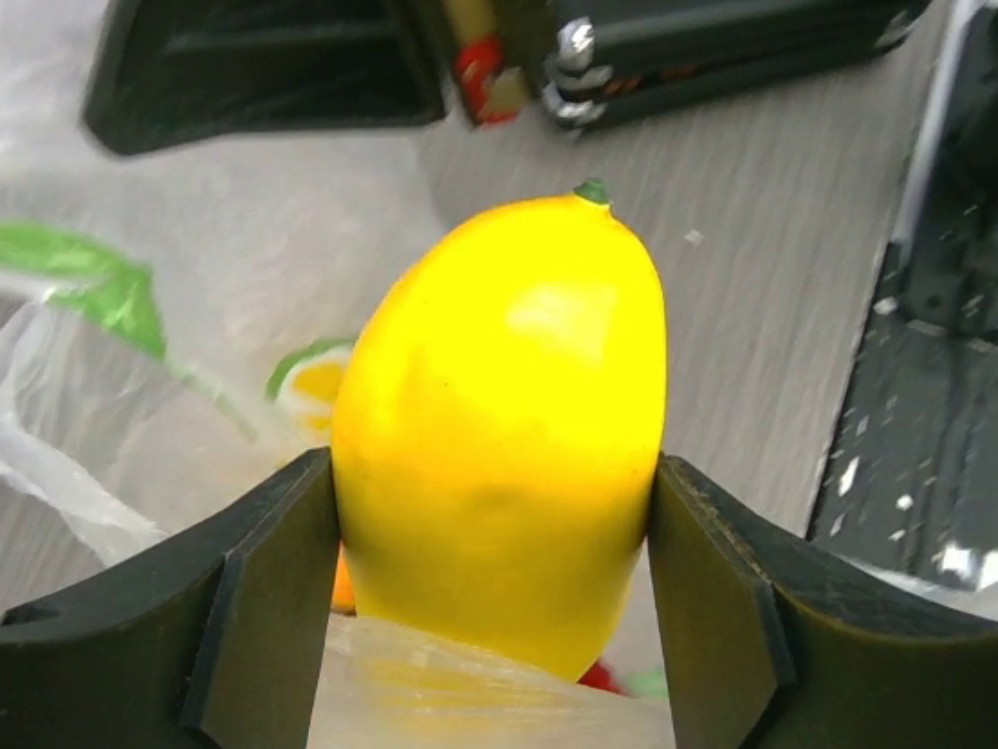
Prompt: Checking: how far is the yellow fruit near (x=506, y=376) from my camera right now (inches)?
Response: Approximately 4.7 inches.

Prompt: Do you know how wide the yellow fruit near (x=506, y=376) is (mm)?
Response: Approximately 54 millimeters.

